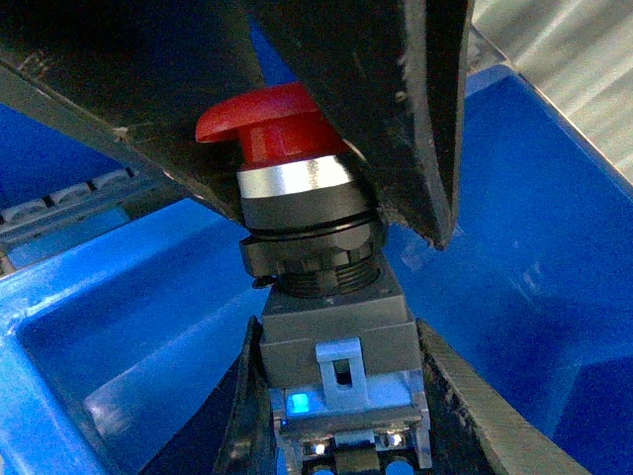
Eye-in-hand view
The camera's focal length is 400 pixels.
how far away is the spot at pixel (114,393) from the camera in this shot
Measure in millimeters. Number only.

259

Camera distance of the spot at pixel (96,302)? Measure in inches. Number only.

6.1

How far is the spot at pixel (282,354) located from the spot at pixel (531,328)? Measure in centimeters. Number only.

48.2

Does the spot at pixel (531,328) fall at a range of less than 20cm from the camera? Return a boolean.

False

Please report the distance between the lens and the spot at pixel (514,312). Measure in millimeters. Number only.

473

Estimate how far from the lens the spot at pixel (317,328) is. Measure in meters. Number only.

0.077

